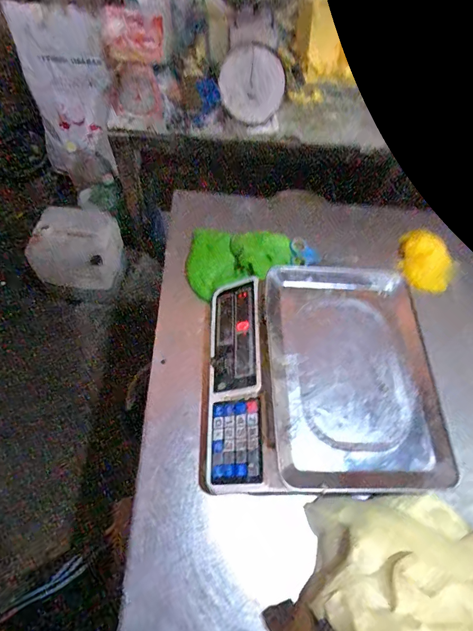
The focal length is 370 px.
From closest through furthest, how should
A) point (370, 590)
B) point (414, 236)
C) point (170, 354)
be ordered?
point (370, 590)
point (170, 354)
point (414, 236)

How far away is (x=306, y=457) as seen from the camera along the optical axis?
468mm

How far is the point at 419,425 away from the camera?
51.0 cm

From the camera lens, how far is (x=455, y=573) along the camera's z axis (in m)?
0.451

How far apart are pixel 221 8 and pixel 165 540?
1203mm

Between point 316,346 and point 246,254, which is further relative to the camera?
point 246,254

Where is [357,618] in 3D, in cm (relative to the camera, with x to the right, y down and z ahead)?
(13.8, 34.6, 42.7)

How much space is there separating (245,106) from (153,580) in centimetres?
105.6

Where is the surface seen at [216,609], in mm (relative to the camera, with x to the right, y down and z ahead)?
(-26, 371, 472)

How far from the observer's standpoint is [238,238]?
2.163 feet

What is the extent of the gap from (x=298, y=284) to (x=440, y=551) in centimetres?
39.6

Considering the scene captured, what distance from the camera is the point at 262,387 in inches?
20.64

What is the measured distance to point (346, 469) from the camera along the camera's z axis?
0.468m

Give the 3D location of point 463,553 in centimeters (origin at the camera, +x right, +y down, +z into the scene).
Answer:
(28.5, 29.9, 46.8)

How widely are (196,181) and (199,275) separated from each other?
553 mm

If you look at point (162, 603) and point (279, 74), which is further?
point (279, 74)

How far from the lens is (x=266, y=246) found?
2.178ft

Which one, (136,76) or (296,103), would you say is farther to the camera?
(296,103)

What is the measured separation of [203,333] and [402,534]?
1.308ft

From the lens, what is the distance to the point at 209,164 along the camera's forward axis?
3.531ft

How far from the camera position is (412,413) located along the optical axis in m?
0.517

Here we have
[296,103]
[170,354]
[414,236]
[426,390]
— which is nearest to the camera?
[426,390]

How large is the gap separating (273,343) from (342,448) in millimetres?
164
